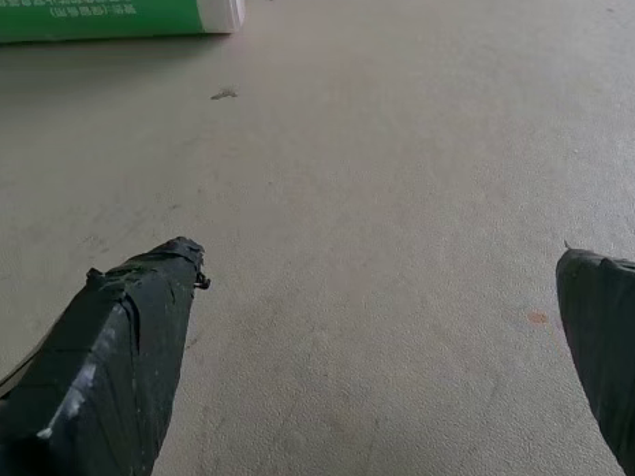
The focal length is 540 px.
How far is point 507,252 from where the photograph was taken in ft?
0.469

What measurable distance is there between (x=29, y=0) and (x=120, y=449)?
162mm

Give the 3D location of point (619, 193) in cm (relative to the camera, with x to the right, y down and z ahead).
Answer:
(9.0, -1.3, 15.8)

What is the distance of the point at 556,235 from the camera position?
0.483 feet

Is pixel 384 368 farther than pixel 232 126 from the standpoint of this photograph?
No

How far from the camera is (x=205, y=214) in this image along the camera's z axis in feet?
0.487

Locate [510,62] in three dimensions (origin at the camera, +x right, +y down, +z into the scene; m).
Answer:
(0.073, -0.066, 0.200)

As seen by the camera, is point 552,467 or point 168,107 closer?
point 552,467

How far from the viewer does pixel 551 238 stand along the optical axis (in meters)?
0.147

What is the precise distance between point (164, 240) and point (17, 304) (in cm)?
3.8

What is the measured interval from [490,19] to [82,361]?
8.37 inches

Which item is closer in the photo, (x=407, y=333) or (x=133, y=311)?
(x=133, y=311)

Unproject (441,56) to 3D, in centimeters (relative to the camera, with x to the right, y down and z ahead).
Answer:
(4.7, -6.8, 20.0)

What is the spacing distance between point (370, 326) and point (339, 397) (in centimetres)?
1.9

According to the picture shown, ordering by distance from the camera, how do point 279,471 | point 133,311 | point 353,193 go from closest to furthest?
point 133,311, point 279,471, point 353,193

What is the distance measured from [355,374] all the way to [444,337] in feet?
0.076

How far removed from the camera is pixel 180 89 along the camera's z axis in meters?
0.180

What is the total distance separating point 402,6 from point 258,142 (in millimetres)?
102

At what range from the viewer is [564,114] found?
0.181 metres

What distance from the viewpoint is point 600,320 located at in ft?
0.280

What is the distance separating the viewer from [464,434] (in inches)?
4.40

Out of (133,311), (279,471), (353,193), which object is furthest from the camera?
(353,193)

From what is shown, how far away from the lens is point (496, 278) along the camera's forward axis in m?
0.138
